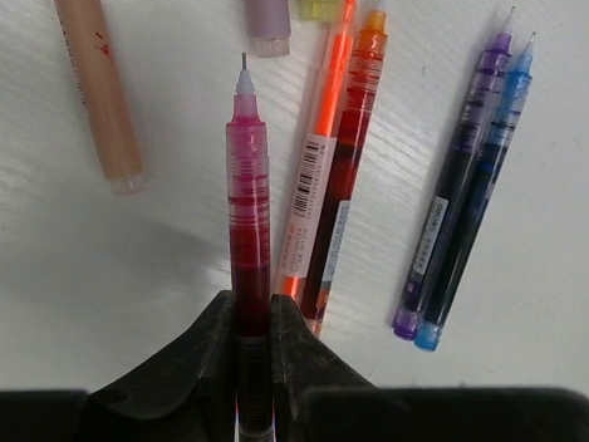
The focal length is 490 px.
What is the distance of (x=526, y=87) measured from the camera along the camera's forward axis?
174 mm

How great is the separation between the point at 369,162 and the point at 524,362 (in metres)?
0.14

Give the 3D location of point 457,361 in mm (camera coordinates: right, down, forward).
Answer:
(72, 62, 218)

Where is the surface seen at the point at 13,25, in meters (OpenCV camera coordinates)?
(-0.072, -0.050, 0.124)

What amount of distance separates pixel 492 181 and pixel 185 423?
0.494 ft

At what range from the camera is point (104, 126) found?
0.13 metres

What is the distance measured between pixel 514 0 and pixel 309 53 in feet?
0.24

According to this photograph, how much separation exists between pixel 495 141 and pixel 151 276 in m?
0.13

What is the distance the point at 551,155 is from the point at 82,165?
17.1 cm

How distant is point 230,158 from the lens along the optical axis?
0.369ft

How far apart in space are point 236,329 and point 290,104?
7.3cm

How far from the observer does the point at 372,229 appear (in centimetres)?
18.1

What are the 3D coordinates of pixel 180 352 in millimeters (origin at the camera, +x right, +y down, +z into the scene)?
(-22, 26, 94)

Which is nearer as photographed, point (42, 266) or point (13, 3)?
point (13, 3)

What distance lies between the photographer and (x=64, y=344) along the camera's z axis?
0.15 metres

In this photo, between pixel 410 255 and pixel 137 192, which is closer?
pixel 137 192

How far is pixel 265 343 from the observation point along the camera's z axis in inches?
4.77

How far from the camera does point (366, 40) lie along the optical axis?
151mm

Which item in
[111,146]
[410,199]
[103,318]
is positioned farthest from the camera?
[410,199]

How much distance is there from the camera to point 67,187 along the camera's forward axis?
0.14 metres

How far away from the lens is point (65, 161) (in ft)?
0.45

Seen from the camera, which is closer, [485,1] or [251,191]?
[251,191]

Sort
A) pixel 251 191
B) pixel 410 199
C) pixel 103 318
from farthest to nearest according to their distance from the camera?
pixel 410 199
pixel 103 318
pixel 251 191
